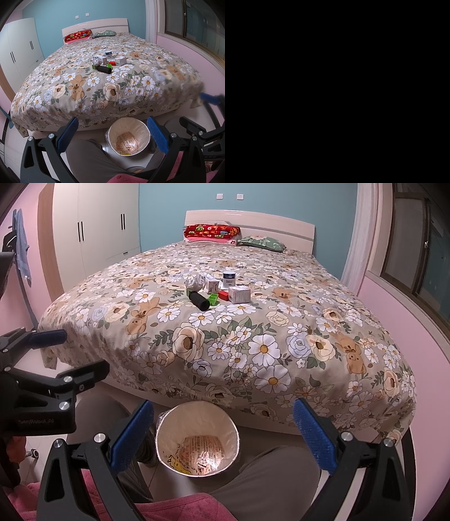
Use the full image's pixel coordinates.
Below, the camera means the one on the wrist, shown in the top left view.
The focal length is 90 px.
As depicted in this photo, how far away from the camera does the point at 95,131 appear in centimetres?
76.6

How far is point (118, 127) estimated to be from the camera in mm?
577

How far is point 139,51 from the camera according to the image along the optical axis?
0.675 m

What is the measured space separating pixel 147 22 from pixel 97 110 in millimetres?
2503

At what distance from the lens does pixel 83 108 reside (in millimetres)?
379

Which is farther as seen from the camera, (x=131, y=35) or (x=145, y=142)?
(x=131, y=35)

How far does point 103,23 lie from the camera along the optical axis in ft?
5.492

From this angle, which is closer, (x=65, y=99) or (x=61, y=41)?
(x=65, y=99)

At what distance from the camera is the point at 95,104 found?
380mm

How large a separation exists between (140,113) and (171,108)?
0.275m

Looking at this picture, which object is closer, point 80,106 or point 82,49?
point 80,106

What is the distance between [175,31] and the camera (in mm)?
1143

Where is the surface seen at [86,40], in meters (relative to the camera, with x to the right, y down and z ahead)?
(-0.575, -1.124, 1.522)

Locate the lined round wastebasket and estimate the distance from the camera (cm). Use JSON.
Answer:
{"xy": [129, 136], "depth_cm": 69.0}

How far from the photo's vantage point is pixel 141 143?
0.527m

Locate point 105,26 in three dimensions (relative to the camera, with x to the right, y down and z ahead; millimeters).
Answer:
(-209, -1743, 1737)

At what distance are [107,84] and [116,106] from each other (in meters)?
0.111

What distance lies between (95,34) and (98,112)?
6.220ft
